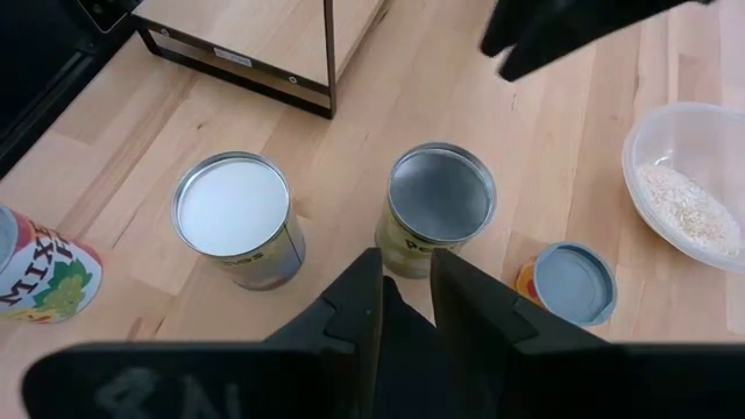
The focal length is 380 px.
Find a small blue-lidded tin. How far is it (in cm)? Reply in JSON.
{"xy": [572, 279], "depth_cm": 29.0}
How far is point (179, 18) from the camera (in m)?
0.341
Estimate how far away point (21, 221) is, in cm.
22.5
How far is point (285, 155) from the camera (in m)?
0.346
